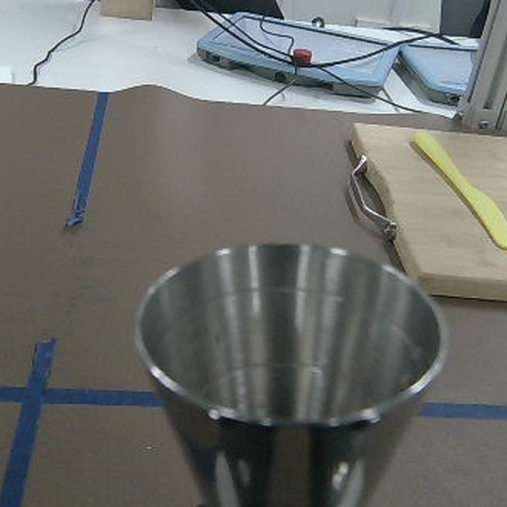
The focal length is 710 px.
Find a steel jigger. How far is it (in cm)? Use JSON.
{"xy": [292, 358], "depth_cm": 22.5}
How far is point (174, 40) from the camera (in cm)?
120.5
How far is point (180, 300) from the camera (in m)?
0.217
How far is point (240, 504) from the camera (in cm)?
18.6
